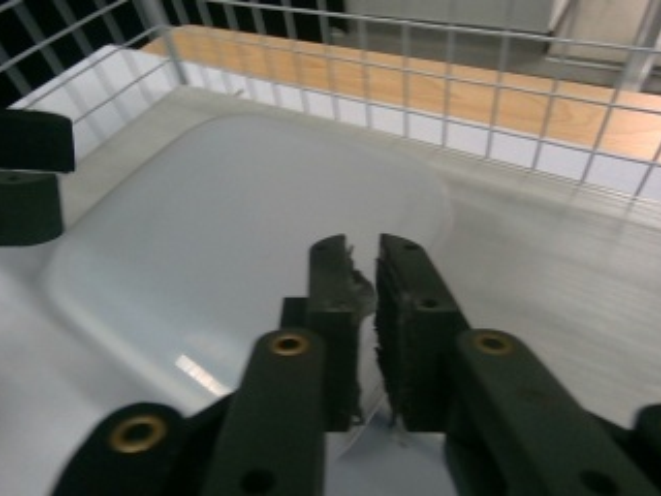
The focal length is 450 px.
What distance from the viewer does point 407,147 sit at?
274mm

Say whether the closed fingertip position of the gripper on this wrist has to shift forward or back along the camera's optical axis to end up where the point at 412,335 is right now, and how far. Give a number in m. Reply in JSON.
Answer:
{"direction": "back", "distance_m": 0.038}

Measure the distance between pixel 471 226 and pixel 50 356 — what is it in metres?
0.226

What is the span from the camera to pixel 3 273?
0.900 ft

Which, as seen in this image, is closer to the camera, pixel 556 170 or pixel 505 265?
pixel 505 265

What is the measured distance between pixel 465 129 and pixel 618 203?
100 mm

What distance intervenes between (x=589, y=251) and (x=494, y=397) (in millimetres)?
180

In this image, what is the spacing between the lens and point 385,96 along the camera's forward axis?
346mm

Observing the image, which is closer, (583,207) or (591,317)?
(591,317)

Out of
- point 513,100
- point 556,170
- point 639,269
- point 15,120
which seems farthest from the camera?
point 513,100

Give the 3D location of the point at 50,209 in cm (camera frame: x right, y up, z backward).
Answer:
(-8.8, 1.2, -13.9)

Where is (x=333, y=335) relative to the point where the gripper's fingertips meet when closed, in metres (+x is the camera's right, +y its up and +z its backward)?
(-0.007, -0.008, 0.036)

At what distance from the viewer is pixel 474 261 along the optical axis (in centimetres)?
21.1

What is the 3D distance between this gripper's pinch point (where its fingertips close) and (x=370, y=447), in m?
0.099

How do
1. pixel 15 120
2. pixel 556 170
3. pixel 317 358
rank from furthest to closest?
pixel 556 170 → pixel 15 120 → pixel 317 358

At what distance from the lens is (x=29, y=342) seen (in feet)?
0.781

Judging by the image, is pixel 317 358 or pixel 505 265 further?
pixel 505 265

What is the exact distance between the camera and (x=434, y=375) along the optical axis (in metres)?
0.075

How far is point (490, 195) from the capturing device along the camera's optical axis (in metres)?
0.238

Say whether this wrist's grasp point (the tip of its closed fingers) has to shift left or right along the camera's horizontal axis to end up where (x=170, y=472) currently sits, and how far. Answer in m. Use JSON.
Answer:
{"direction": "left", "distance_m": 0.025}

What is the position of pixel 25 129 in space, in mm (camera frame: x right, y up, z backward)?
(-120, 47, -175)

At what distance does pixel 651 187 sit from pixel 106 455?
27.0cm

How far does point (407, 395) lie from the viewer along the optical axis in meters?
0.075

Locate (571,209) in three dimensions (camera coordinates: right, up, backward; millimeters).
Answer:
(120, 19, -224)

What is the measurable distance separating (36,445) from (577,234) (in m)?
0.269

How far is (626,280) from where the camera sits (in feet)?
0.635

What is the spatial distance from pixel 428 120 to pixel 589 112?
0.371 ft
